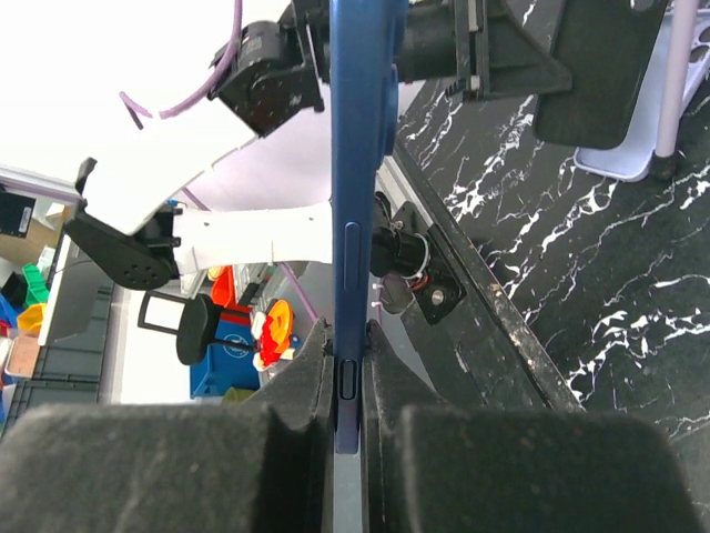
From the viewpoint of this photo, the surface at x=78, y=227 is 408 mm away.
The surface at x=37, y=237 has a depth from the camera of 2649 mm.
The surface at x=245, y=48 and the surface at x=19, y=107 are 468 mm apart.
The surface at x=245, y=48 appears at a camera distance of 349 mm.
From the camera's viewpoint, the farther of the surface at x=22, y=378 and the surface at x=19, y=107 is the surface at x=22, y=378.
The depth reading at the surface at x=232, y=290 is 2492 mm.
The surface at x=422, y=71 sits 361 mm from the camera.
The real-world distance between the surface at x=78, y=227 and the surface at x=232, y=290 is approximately 2136 mm.
